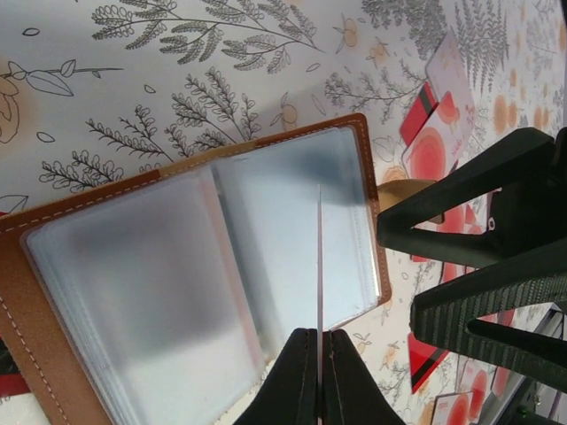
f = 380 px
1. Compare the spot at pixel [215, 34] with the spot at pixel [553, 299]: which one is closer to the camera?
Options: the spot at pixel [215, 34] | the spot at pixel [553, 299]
the spot at pixel [553, 299]
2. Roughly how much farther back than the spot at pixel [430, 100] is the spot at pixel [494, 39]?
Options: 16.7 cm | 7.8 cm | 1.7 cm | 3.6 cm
7.8 cm
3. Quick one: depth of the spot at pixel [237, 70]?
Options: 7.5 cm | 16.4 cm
16.4 cm
